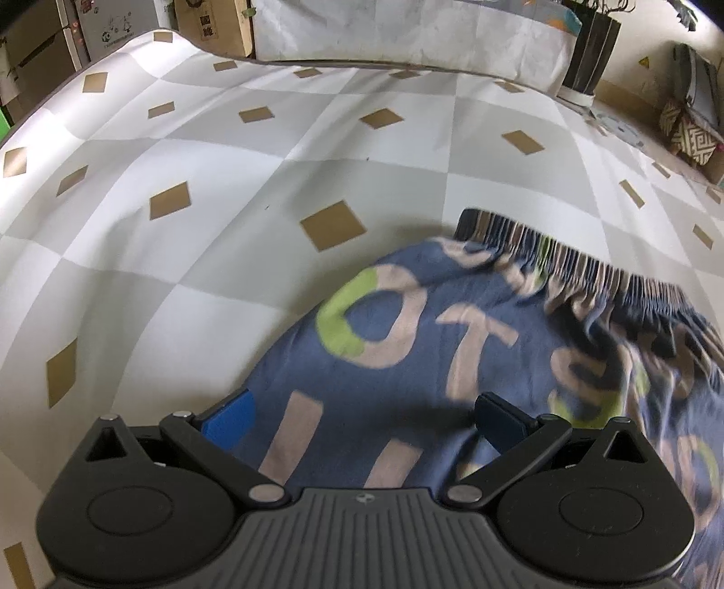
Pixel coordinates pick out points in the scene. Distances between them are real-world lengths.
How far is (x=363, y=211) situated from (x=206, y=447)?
0.229 metres

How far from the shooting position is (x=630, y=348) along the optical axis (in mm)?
179

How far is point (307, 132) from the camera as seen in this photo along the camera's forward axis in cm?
35.3

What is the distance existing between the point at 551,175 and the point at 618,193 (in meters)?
0.111

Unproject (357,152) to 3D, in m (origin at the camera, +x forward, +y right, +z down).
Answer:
(0.313, -0.006, -0.162)

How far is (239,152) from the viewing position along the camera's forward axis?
1.049 ft

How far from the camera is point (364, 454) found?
0.458 ft

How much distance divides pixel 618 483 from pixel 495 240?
18.7 centimetres

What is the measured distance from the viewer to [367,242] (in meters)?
0.248

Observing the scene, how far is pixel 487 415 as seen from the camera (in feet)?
0.414

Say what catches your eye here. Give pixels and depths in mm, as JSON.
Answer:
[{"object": "printed shorts", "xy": [453, 345], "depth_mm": 185}]

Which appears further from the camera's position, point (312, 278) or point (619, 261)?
point (619, 261)

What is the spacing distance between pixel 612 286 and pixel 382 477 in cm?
21.0

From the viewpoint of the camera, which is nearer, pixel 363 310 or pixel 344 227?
pixel 363 310

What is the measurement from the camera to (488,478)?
64 millimetres

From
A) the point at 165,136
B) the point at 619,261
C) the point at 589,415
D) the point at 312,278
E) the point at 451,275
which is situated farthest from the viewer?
the point at 165,136

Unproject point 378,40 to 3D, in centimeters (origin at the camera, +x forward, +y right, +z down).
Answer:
(95.1, 5.6, -101.4)

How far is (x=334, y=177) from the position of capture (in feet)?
0.964
